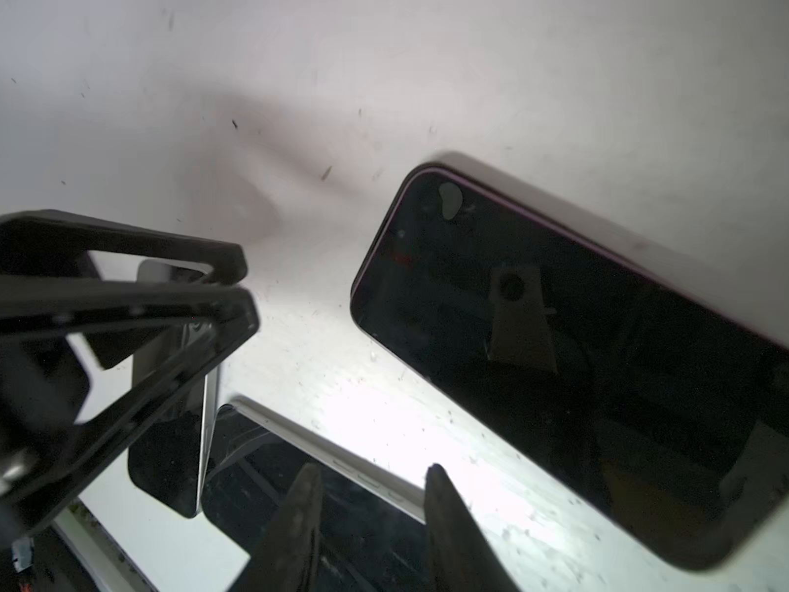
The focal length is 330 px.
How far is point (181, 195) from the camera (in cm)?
21.6
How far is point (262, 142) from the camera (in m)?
0.189
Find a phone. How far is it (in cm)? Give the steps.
Location: (674, 416)
Endpoints: (537, 463), (644, 270)
Apparent span = √((644 − 537)² + (463 − 270)²) = 221 px
True span ≈ 7.9 cm
Distance = focal length × true span / apparent span = 330 × 7.9 / 221 = 11.8 cm
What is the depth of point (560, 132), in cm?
13.1
